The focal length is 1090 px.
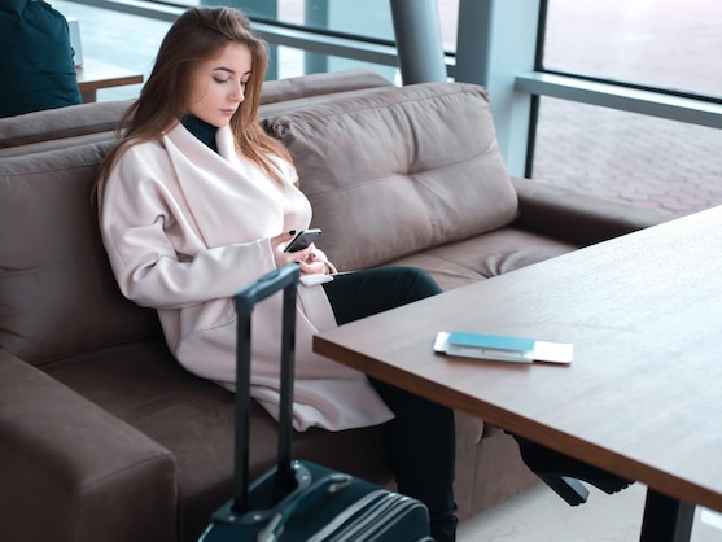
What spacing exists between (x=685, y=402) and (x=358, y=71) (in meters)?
2.01

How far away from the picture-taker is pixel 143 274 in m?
2.14

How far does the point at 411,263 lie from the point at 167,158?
870 millimetres

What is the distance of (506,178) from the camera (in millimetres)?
3168

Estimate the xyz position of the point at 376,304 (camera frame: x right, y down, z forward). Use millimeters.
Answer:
(33, 70, 2293)

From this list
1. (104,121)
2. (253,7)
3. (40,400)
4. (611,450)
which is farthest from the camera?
(253,7)

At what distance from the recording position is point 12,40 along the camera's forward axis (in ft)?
11.2

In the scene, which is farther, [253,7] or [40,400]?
[253,7]

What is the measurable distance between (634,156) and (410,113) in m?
1.46

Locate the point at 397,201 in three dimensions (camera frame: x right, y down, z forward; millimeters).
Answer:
(94, -180, 2824)

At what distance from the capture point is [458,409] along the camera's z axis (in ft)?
5.18

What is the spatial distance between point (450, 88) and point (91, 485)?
6.10ft

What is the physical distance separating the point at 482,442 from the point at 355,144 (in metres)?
0.85

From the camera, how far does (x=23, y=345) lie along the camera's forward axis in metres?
2.16

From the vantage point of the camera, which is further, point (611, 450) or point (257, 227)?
point (257, 227)

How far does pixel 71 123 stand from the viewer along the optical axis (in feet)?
8.53

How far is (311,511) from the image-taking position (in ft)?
5.26

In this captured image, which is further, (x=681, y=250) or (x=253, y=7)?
(x=253, y=7)

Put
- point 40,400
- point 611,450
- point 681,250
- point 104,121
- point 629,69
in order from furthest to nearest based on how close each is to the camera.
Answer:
point 629,69 > point 104,121 > point 681,250 > point 40,400 > point 611,450

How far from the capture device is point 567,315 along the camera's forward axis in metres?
1.87

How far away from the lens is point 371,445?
2158 millimetres

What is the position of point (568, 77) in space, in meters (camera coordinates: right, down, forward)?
(0.78, -0.73, 4.08)

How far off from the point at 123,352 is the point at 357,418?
56 cm
